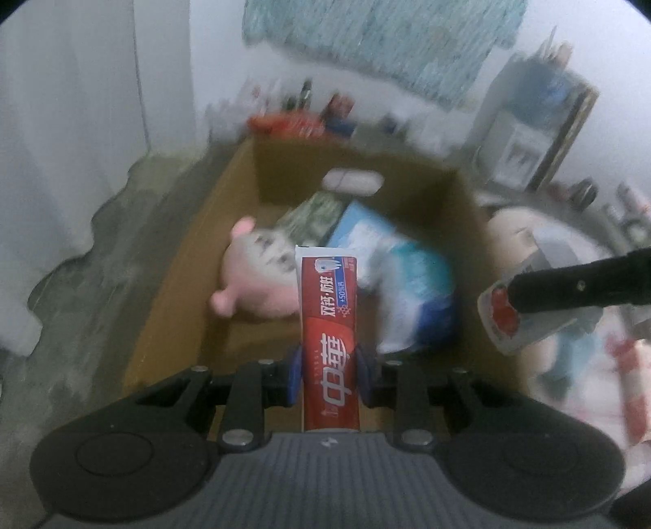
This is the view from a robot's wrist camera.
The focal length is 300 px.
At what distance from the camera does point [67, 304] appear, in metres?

0.712

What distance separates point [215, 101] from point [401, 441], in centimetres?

144.7

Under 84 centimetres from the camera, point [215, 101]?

nope

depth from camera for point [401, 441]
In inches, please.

2.4

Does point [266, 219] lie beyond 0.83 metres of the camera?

nope

